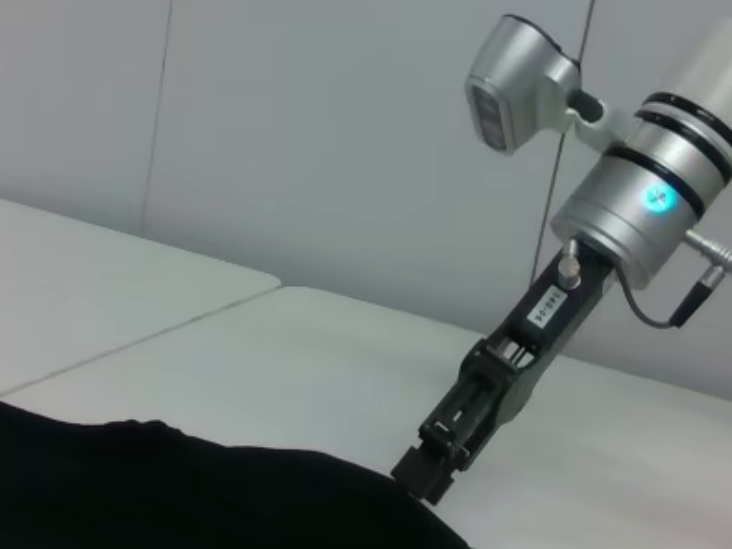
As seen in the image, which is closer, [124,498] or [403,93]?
[124,498]

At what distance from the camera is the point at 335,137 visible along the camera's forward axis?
0.973 meters

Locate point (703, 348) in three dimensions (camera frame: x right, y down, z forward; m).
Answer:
(0.261, 0.057, 0.913)

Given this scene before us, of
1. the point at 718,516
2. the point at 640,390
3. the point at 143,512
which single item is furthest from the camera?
the point at 640,390

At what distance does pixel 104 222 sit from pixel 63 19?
0.635ft

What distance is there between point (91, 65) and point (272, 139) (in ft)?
0.626

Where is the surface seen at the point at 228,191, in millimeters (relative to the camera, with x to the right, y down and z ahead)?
(-125, -76, 1013)

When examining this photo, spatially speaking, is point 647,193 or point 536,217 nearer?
point 647,193

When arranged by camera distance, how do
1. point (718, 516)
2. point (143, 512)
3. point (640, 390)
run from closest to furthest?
point (143, 512) → point (718, 516) → point (640, 390)

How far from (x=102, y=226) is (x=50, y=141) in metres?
0.096

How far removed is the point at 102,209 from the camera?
1051 mm

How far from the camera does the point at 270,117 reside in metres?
0.987

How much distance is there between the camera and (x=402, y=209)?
968 millimetres

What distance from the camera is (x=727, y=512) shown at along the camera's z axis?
0.656m

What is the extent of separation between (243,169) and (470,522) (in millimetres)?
502

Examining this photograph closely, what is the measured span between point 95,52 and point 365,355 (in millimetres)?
415

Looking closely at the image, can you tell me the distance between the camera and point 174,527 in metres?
0.501

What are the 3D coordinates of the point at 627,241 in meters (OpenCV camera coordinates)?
(0.120, -0.016, 0.537)

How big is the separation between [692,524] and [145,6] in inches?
25.34

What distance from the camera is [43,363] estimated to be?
684mm

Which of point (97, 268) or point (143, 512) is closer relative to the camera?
point (143, 512)

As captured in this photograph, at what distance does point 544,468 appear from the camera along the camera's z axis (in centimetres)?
67.2

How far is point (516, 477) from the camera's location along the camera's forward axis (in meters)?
0.652
